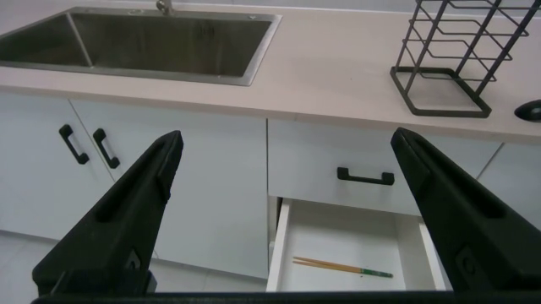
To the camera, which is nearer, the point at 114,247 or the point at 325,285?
the point at 114,247

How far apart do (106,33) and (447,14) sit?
1038 mm

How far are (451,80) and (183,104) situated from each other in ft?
1.568

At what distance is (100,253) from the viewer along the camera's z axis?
0.223 feet

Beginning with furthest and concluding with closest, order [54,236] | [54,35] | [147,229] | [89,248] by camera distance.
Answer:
1. [54,236]
2. [54,35]
3. [147,229]
4. [89,248]

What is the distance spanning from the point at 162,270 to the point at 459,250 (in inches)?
39.82

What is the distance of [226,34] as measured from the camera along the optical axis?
0.794m

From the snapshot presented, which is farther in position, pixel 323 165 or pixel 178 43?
pixel 178 43

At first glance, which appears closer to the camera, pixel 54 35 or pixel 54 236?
pixel 54 35

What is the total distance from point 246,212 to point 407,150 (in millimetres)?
553

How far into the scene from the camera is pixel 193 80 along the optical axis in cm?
50.1

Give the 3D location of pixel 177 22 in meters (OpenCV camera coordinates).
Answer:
(-0.265, -0.392, 0.798)

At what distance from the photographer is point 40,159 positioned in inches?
25.78

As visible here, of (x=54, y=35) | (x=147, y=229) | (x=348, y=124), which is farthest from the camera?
(x=54, y=35)

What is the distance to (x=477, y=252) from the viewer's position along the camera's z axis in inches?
3.03

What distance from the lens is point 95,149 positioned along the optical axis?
0.593 metres

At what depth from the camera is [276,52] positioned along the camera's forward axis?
60.3 centimetres

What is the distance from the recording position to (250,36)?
78.3 centimetres

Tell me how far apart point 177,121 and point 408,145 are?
1.447ft

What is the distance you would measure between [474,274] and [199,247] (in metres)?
0.794

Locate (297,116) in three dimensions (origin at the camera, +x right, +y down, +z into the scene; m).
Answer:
(0.045, -0.064, 0.429)

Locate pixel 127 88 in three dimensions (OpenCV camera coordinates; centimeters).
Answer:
(-24.7, -12.2, 48.4)

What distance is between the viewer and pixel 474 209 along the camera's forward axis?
0.083 metres
